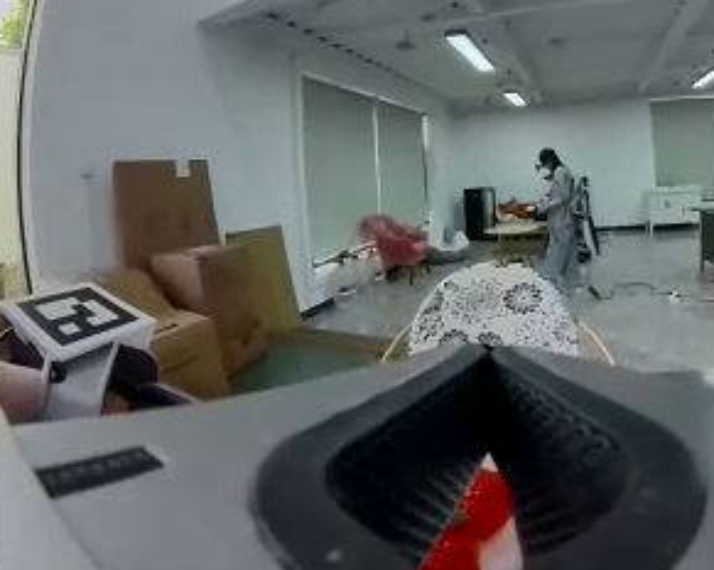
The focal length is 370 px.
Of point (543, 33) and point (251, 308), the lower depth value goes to point (251, 308).
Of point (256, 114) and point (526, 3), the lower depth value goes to point (526, 3).
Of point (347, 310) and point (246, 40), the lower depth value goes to point (246, 40).
